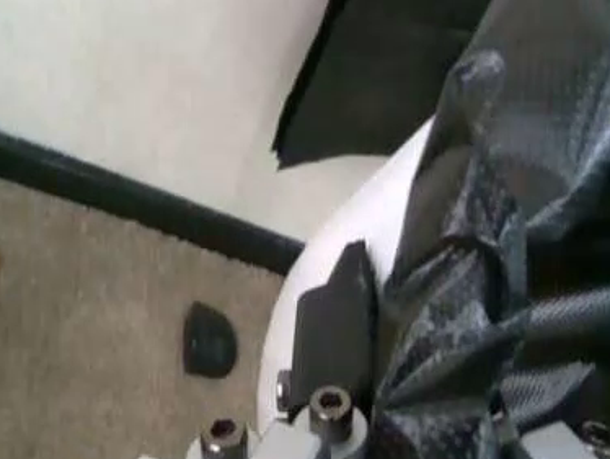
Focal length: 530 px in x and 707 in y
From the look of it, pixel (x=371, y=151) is 43 centimeters from the camera.
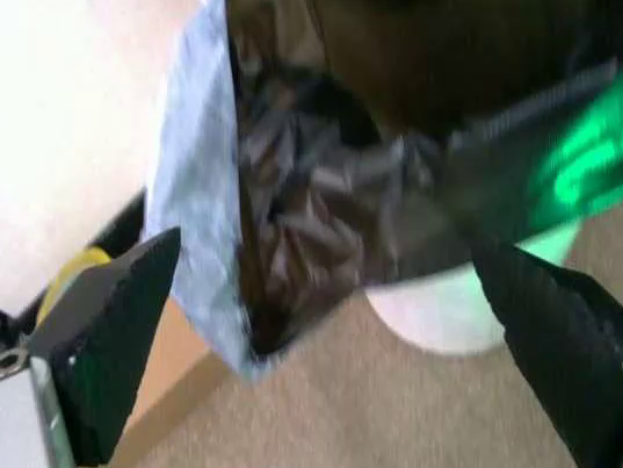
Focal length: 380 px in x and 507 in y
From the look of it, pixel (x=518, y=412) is 35 centimeters from the camera.
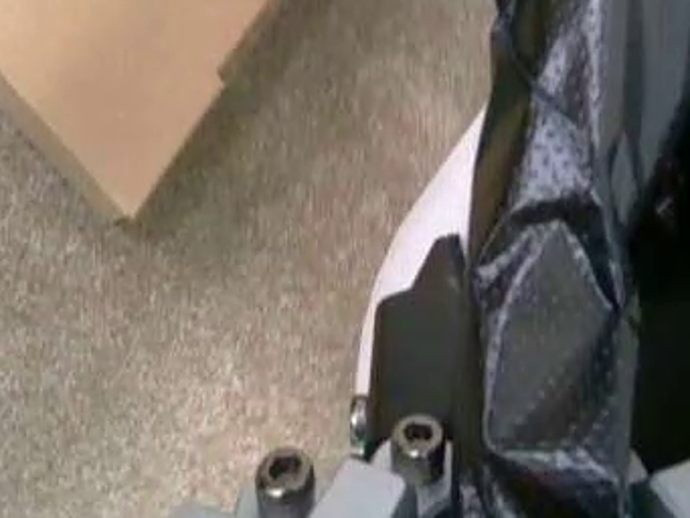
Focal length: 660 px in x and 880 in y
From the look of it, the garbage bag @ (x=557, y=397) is 8 centimeters from the camera.
